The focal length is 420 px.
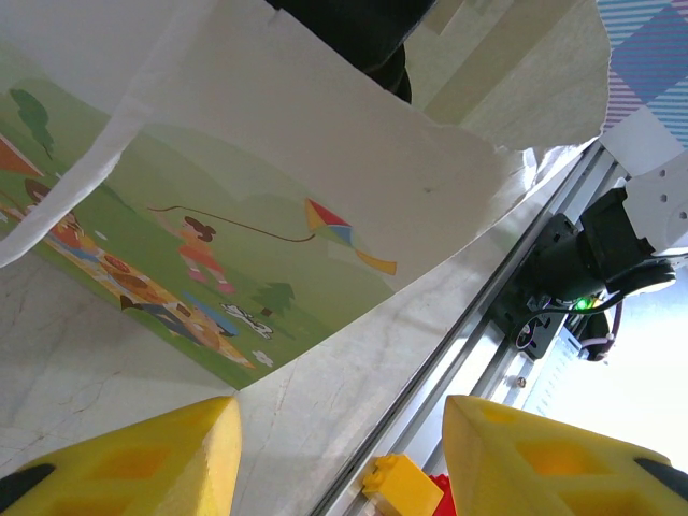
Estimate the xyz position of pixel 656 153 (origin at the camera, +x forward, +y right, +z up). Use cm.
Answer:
(61.1, 46.6, 15.6)

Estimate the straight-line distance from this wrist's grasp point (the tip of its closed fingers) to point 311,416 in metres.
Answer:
0.23

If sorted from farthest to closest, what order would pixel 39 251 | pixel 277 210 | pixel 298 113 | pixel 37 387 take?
1. pixel 39 251
2. pixel 37 387
3. pixel 277 210
4. pixel 298 113

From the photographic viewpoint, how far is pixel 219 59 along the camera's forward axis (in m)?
0.08

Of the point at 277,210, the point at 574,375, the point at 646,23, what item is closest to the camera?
the point at 277,210

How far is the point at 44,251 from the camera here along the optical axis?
0.27 meters

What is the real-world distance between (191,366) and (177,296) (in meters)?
0.09

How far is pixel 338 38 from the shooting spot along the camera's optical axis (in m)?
0.07

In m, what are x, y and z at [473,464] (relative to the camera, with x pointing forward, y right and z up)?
(0.075, 0.024, -0.037)

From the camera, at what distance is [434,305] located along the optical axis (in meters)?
0.39

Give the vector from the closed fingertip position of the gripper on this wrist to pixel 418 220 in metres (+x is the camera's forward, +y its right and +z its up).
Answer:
(0.000, 0.017, 0.044)

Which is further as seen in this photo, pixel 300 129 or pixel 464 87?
pixel 464 87

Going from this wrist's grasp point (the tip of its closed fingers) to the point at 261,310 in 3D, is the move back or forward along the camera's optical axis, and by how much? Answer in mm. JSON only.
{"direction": "forward", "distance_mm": 86}

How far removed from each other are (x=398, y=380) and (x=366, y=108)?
0.997 feet

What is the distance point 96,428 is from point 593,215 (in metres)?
0.42

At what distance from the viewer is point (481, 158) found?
7.4cm

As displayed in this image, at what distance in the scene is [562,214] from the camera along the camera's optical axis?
1.693 ft

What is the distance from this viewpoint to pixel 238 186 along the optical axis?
0.376 ft

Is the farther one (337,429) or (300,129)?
(337,429)

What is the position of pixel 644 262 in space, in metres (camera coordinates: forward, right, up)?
(0.339, 0.249, -0.003)

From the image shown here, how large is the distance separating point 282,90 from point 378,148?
21mm

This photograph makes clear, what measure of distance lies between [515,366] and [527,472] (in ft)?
1.26

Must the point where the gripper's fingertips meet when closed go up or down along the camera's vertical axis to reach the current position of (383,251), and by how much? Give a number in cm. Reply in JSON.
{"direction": "up", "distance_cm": 3.7}

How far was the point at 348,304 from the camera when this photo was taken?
0.14 metres

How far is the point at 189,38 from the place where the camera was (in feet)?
0.26

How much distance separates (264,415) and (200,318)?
10.6 cm

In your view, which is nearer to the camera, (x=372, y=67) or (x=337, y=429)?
(x=372, y=67)
